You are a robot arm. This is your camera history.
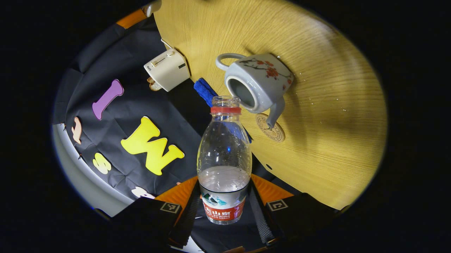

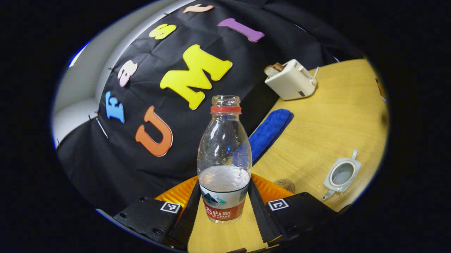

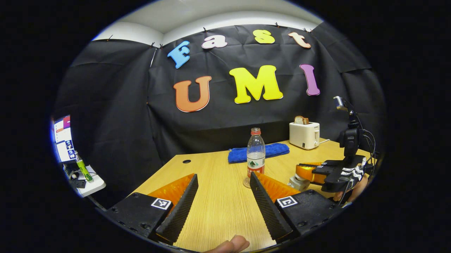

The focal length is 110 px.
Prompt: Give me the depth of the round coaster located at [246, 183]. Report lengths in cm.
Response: ~34.2cm

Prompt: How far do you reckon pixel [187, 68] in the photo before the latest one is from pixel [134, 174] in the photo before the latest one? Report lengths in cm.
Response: ~87.1cm

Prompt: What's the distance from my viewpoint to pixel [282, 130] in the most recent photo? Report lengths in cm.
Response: ~71.6cm

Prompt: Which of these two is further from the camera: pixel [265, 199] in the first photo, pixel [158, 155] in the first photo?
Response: Pixel [158, 155] in the first photo

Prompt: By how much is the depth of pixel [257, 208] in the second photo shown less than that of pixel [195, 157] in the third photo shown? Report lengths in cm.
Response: 59.5cm

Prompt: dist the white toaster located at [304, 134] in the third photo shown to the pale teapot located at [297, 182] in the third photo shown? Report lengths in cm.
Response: ~39.0cm

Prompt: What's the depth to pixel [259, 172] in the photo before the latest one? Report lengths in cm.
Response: ~33.9cm

